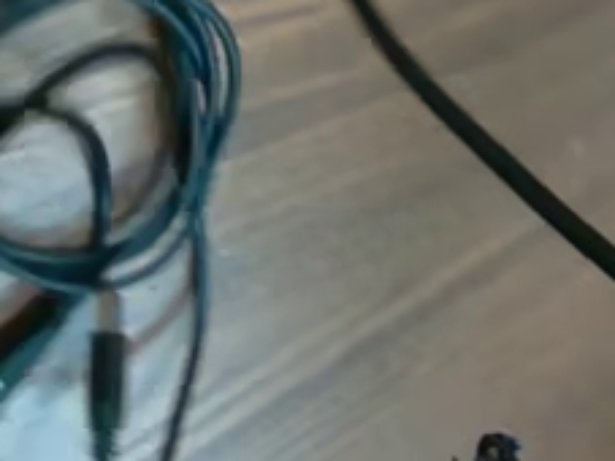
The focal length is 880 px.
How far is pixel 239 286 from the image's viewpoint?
12.29 inches

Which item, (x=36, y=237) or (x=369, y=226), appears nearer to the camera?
(x=36, y=237)

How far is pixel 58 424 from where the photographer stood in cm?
29.4

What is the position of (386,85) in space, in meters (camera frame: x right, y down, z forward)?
(0.026, -0.050, 0.311)

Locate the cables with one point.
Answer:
[74,136]

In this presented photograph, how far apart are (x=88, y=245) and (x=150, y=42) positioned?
67mm

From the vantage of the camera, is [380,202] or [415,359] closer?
[380,202]

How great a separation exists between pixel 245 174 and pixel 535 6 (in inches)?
4.96

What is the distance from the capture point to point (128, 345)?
29.7cm

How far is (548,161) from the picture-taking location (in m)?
0.37

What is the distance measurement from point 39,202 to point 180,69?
59mm

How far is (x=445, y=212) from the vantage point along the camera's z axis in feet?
1.15

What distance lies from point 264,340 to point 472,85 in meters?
0.12

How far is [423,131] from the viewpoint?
328 mm

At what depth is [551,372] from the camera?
0.42 metres

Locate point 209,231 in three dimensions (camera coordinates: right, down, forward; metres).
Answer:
(-0.034, 0.000, 0.297)

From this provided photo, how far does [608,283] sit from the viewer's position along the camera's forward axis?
0.42 meters

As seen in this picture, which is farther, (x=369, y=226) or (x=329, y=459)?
(x=329, y=459)
